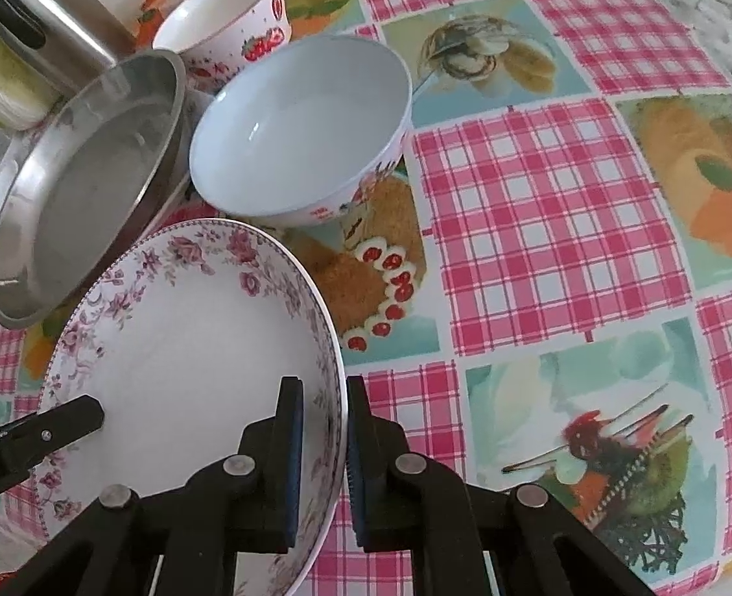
(1) Estimate the distance from the camera to the pale blue bowl at (299, 126). [inches]
Solution: about 7.9 in
(2) Could you work out the distance between the floral plate at (188, 347) and the steel thermos jug at (39, 9)? [inches]
Solution: about 17.8 in
(3) how far between the pale blue bowl at (299, 126) and the surface at (616, 500)
[inches]
Solution: about 9.4 in
(4) how far away is the steel thermos jug at (39, 9) from the camera in this shot
[inches]
Solution: about 9.4 in
